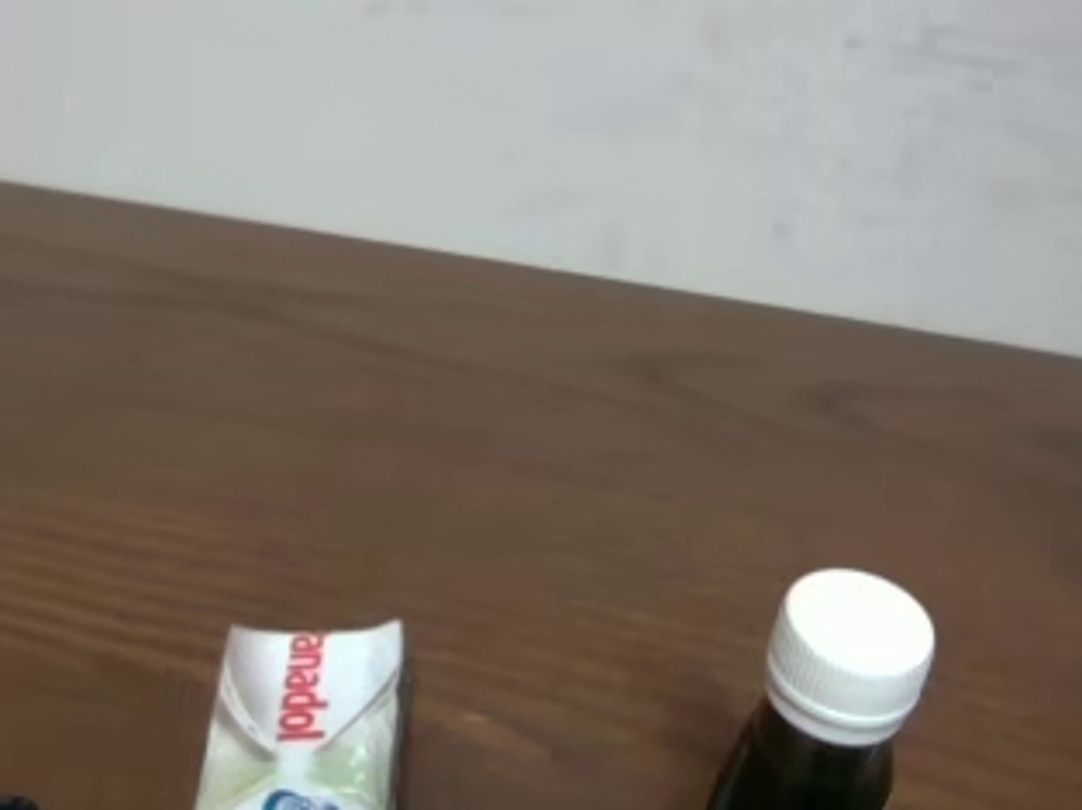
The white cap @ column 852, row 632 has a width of 28 mm.
